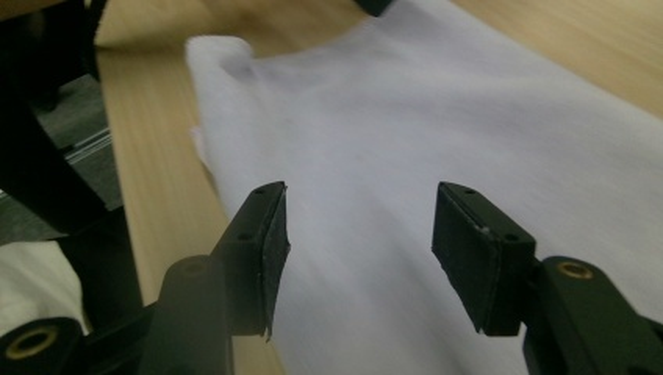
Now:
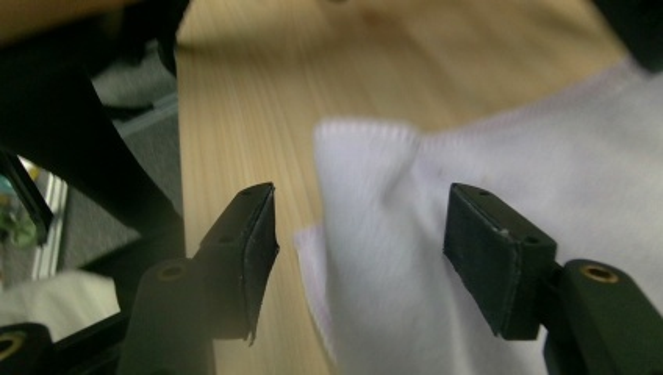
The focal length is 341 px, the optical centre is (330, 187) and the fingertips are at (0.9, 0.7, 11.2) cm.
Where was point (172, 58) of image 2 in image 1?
[94, 60]
